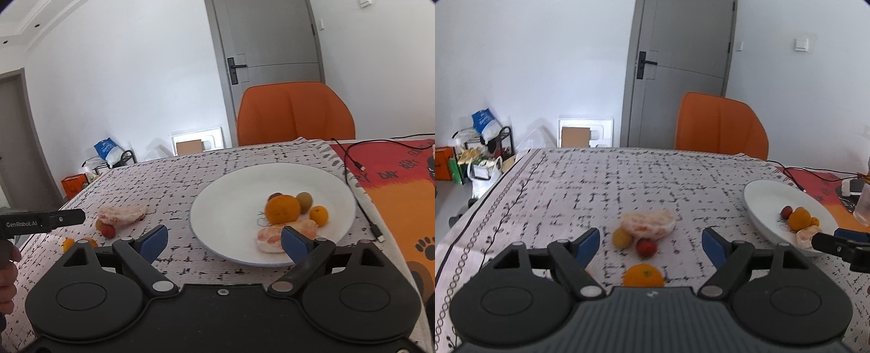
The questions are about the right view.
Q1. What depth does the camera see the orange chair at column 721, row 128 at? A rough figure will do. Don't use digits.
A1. eighty centimetres

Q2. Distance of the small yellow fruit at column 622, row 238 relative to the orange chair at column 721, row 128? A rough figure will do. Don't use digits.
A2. seventy-one centimetres

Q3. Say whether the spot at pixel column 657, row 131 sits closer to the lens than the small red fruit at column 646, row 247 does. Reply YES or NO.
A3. NO

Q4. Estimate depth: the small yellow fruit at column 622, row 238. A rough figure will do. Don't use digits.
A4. twenty-two centimetres

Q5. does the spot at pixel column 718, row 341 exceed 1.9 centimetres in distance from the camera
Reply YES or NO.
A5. YES

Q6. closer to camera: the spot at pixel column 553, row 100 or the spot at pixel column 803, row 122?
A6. the spot at pixel column 803, row 122

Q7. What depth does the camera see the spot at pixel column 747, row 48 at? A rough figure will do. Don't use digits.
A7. one hundred twenty-one centimetres

